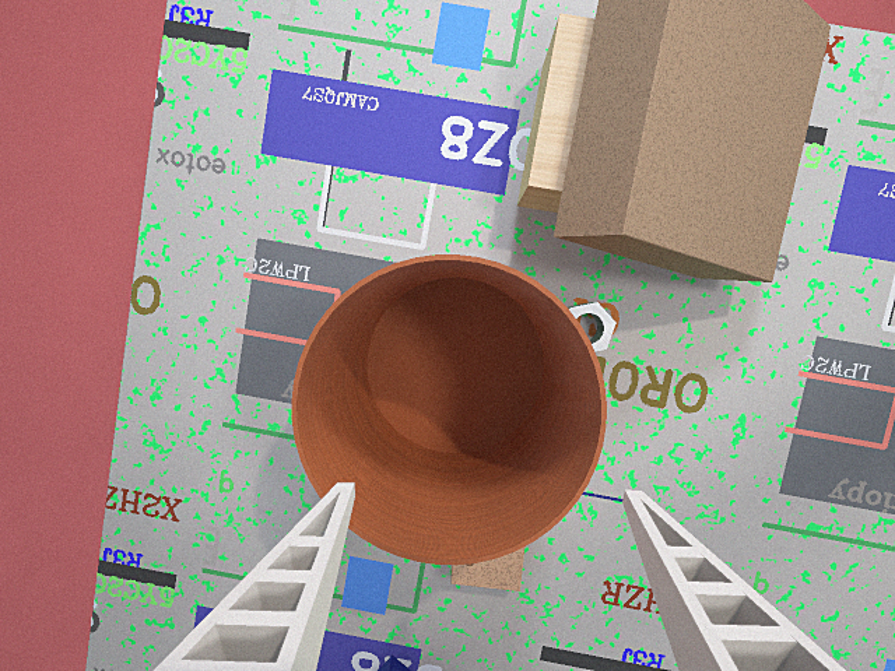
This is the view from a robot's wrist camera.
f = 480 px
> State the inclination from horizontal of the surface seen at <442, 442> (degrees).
0
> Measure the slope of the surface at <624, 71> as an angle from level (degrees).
58
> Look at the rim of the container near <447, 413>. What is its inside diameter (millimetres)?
126
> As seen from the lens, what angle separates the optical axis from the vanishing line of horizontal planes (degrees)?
85
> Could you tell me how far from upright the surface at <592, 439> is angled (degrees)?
1
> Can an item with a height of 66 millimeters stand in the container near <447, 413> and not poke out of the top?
yep
